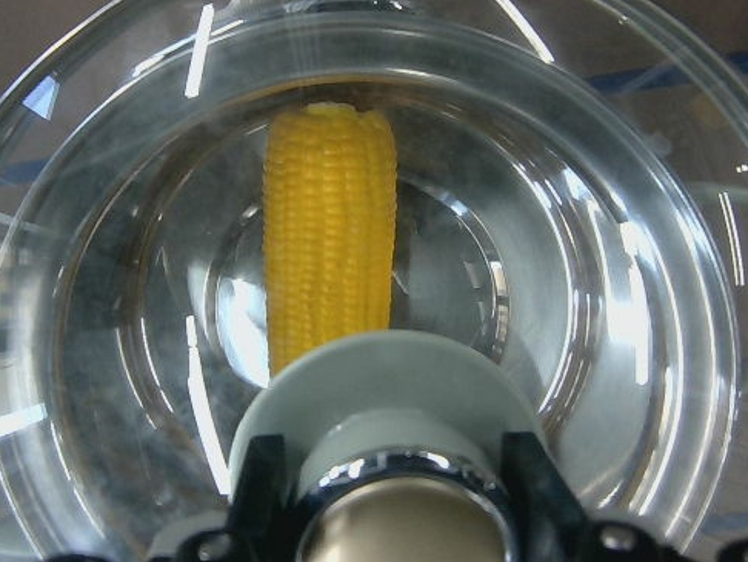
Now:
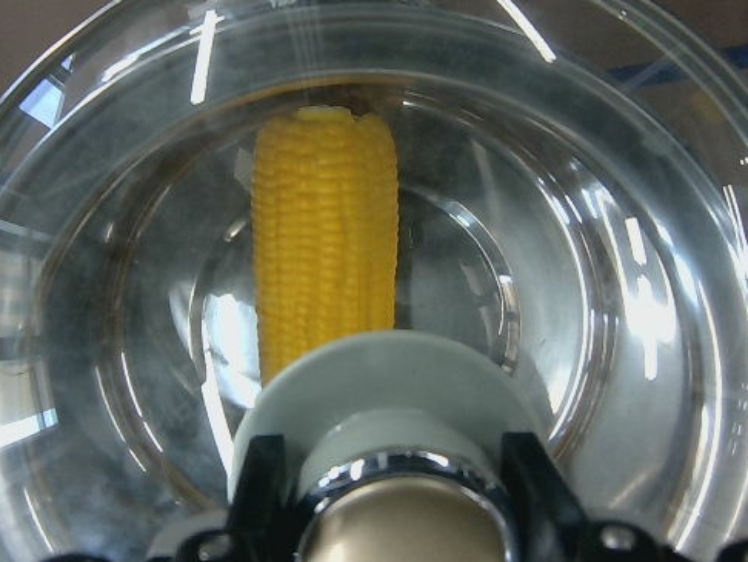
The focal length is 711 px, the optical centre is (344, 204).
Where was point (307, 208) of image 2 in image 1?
[312, 194]
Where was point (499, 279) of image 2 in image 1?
[490, 265]
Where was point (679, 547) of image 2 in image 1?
[642, 508]
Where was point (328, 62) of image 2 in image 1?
[333, 62]
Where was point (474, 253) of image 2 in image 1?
[468, 241]
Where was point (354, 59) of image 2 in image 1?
[356, 60]
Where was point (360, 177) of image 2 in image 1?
[361, 167]
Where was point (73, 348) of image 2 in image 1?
[100, 314]
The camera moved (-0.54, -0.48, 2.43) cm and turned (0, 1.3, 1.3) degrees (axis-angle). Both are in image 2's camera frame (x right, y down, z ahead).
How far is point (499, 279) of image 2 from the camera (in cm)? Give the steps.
In image 1: (490, 265)
Lens distortion: small
With the camera's turn undone = (490, 265) rotated by (0, -1.3, -1.3) degrees = (475, 262)
Parallax in x = 475 - 499 = -24 px
Pixels from centre = 475 - 344 = 131 px
Depth = (focal length * move right - pixels from centre * move ahead) / parallax = (711 * (-0.54) - 131 * 2.43) / (-24) = (-383.94 - 318.33) / (-24) = -702.27 / (-24) = 29.3 cm
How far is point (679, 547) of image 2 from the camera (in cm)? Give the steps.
In image 1: (642, 508)
Lens distortion: small
With the camera's turn undone = (642, 508) rotated by (0, -1.3, -1.3) degrees = (630, 499)
Parallax in x = 630 - 679 = -49 px
Pixels from centre = 630 - 344 = 286 px
Depth = (focal length * move right - pixels from centre * move ahead) / parallax = (711 * (-0.54) - 286 * 2.43) / (-49) = (-383.94 - 694.98) / (-49) = -1078.92 / (-49) = 22.0 cm
